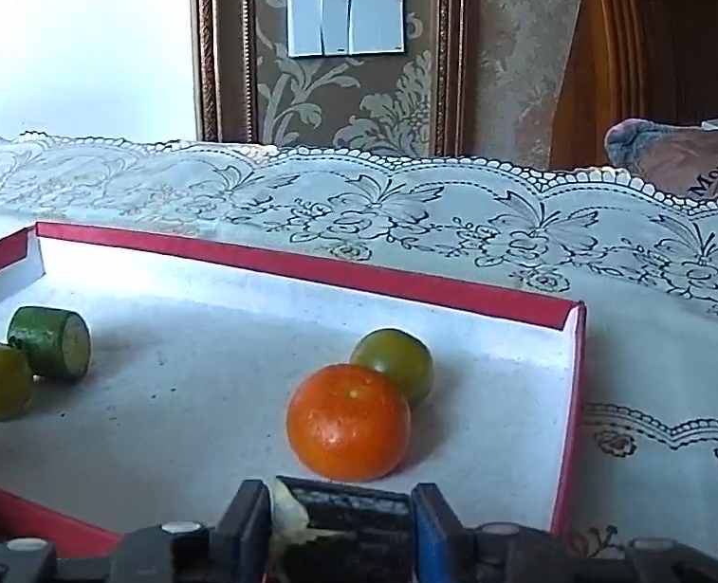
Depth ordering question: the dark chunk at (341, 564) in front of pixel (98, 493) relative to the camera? Yes
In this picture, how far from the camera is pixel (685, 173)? Somewhere near 94.6 cm.
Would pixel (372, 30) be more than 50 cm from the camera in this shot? Yes
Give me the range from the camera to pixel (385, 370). It's 26.8 cm away.
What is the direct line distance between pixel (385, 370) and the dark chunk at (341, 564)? approx 15.3 cm
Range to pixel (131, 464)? Estimated at 25.3 cm.
